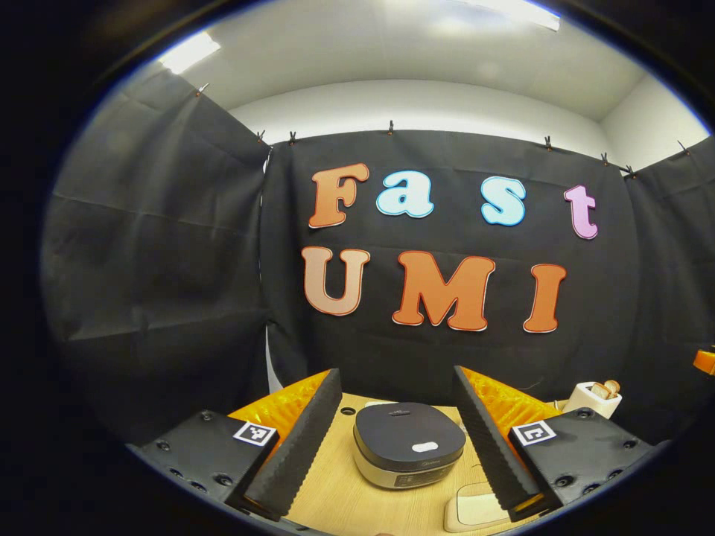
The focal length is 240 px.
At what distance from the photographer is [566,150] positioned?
2.233 feet

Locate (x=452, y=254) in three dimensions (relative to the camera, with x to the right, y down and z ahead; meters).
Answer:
(0.353, -0.057, 0.836)

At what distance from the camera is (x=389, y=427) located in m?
0.396

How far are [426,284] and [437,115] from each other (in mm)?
967

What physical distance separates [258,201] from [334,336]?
2.744 ft

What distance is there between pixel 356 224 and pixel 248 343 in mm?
782

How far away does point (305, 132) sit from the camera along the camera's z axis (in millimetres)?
1099

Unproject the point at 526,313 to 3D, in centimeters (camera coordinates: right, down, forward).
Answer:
(64.3, 20.2, 73.0)

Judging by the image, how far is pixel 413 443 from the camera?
33.3 centimetres

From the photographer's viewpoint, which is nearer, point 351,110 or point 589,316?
point 589,316

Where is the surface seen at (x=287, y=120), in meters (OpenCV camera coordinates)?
(-0.464, -0.996, 1.130)

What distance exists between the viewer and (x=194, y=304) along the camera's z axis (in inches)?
28.12

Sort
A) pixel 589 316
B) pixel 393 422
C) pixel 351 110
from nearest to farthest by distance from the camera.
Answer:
pixel 393 422 < pixel 589 316 < pixel 351 110

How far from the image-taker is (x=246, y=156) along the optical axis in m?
0.967

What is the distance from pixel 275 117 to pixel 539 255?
1670 millimetres

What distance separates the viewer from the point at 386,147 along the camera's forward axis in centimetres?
95.9

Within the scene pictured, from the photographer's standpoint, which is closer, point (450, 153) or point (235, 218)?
point (450, 153)

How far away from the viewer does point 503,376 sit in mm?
736

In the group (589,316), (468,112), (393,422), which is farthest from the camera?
(468,112)

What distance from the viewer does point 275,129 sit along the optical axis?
114.6 cm

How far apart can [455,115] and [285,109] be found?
40.22 inches

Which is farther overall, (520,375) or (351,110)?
(351,110)

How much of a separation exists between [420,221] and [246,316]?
2.900ft
